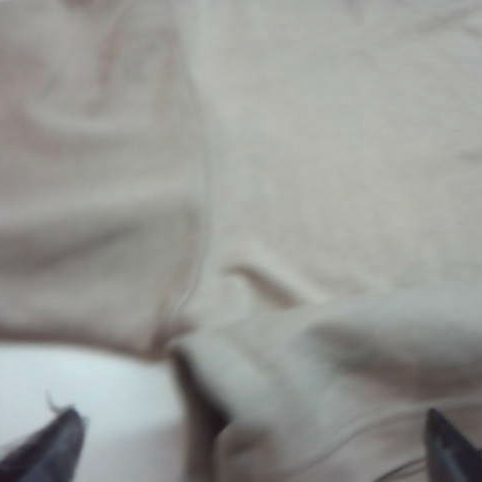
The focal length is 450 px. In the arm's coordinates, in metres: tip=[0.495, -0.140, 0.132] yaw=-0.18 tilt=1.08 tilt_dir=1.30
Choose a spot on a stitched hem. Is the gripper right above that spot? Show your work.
Stitched hem: at (405, 423)
Where the gripper would land: (221, 468)
Offset right in the picture: about 0.067 m
Offset up in the picture: about 0.017 m
Picture right, in the arm's axes = (cos(yaw), sin(yaw)) = (cos(-0.18), sin(-0.18)) = (0.984, -0.179)
Picture up, in the arm's axes = (-sin(yaw), cos(yaw)) = (0.179, 0.984)
Move = offset right * picture right + offset up * picture up = 0.067 * (0.984, -0.179) + 0.017 * (0.179, 0.984) = (0.069, 0.005) m
Goal = tip + move = (0.495, -0.140) + (0.069, 0.005) = (0.564, -0.135) m
Distance to move = sqrt(0.069^2 + 0.005^2) = 0.069 m
Lined up (within 0.02 m)? 0.069 >= 0.02, so no
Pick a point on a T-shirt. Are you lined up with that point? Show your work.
T-shirt: at (365, 200)
Where the gripper would land: (221, 468)
Offset right in the picture: about 0.059 m
Offset up in the picture: about 0.126 m
Picture right, in the arm's axes = (cos(yaw), sin(yaw)) = (cos(-0.18), sin(-0.18)) = (0.984, -0.179)
Picture up, in the arm's axes = (-sin(yaw), cos(yaw)) = (0.179, 0.984)
Move = offset right * picture right + offset up * picture up = 0.059 * (0.984, -0.179) + 0.126 * (0.179, 0.984) = (0.081, 0.113) m
Goal = tip + move = (0.495, -0.140) + (0.081, 0.113) = (0.576, -0.027) m
Distance to move = sqrt(0.081^2 + 0.113^2) = 0.139 m
Lined up (within 0.02 m)? 0.139 >= 0.02, so no
